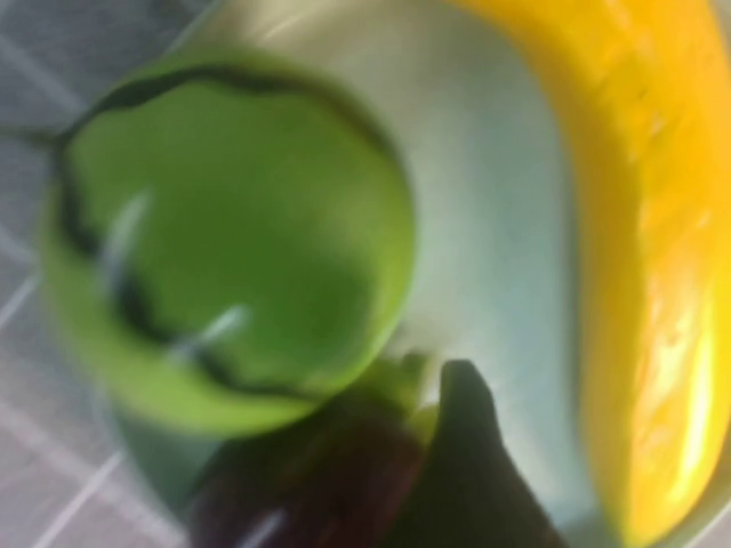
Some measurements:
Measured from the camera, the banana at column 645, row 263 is 17 cm away.
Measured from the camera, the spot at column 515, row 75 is 18 cm away.
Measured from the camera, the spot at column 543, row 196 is 19 cm away.
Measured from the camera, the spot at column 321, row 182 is 13 cm away.
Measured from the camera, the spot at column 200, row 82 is 13 cm away.
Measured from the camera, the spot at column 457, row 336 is 20 cm away.
